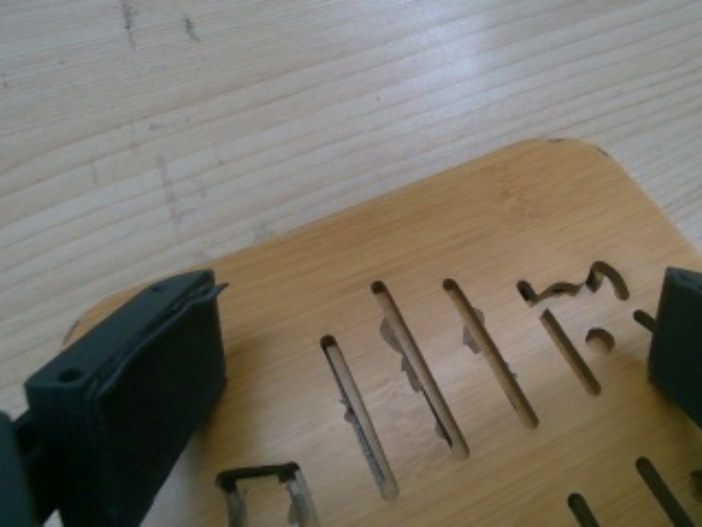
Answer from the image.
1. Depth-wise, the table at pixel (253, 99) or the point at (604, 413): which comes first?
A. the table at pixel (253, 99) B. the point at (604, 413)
B
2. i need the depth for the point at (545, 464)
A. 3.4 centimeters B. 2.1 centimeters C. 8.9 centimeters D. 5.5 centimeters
C
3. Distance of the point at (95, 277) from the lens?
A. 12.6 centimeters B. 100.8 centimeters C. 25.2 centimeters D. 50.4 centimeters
A
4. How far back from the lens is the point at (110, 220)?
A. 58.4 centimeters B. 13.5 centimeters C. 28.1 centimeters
B
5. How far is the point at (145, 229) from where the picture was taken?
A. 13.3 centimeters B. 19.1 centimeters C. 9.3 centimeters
A
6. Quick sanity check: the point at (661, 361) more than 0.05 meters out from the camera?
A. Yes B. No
A
